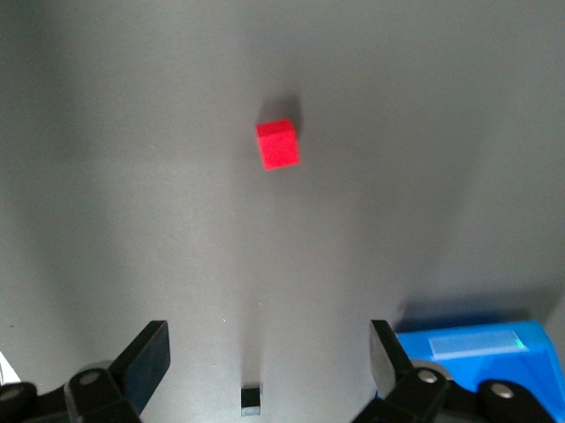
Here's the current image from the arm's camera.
1. Given the point at 266,23 and the point at 274,194, return the one closer to the camera.
1: the point at 266,23
2: the point at 274,194
1: the point at 266,23
2. Can you tell me whether the point at 464,64 or the point at 247,218 is closer to the camera?
1: the point at 247,218
2: the point at 464,64
2: the point at 464,64
3. Along the viewing direction, how far away is the point at 122,282?
1: 848mm
2: 439mm
2: 439mm
4. Camera-to-point at 197,138 range?
1: 344mm
2: 164mm
3: 78mm
4: 721mm
1: 344mm
5. Can you tell how far the point at 40,380 is from the camera?
1: 532mm
2: 318mm
1: 532mm
